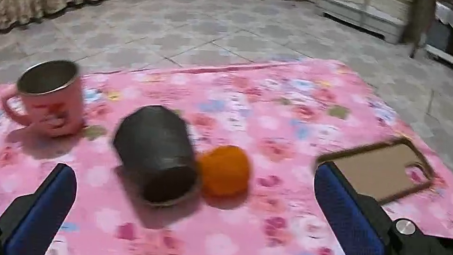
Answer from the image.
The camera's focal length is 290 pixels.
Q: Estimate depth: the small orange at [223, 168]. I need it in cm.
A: It's 24 centimetres away.
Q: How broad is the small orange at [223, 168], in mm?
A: That'd be about 42 millimetres.
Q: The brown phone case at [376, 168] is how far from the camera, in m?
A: That's 0.26 metres.
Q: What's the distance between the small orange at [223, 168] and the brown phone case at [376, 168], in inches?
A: ~7 inches
